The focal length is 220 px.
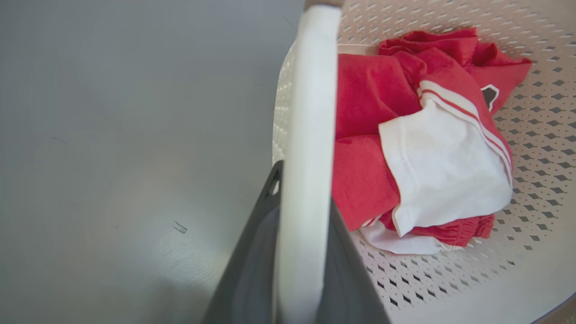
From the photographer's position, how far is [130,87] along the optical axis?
22.2 cm

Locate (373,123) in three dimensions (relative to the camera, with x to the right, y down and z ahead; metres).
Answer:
(0.064, -0.023, 0.164)

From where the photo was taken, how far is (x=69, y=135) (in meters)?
0.210

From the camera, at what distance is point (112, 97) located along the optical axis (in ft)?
0.722

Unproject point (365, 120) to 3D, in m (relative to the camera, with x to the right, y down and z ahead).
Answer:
(0.058, -0.025, 0.163)

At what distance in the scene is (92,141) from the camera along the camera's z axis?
0.214m

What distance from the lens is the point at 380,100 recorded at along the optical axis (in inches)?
6.29

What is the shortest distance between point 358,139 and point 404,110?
43 mm

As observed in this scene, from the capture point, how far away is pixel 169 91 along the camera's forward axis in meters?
0.227

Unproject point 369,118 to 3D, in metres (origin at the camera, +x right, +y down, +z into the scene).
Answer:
(0.061, -0.027, 0.162)

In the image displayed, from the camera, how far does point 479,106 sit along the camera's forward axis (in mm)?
157

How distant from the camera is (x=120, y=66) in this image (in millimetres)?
219

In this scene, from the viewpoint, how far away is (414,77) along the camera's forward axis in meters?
0.166
